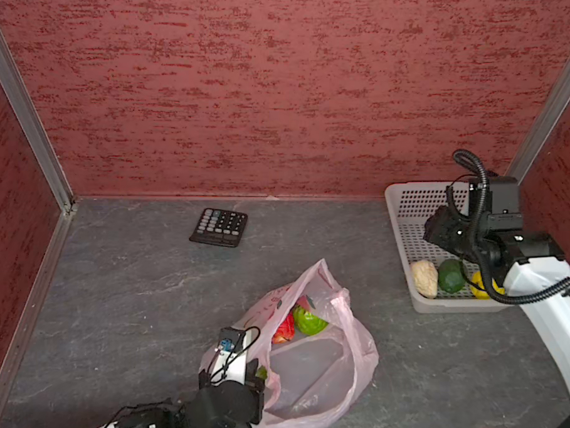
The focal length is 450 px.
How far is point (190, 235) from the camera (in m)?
1.129
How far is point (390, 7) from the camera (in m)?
0.874
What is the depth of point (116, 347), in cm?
96.0
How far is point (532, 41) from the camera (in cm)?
93.8
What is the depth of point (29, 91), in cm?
102.2
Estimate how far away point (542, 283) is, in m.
0.541
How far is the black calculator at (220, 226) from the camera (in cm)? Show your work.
Actual span ≈ 12.6 cm
Edge pixels: (195, 222), (244, 231)
Apparent span = sqrt((244 - 195)^2 + (231 - 222)^2) = 50 px
Distance = focal length * actual span / apparent span = 450 * 12.6 / 50 = 113.4 cm
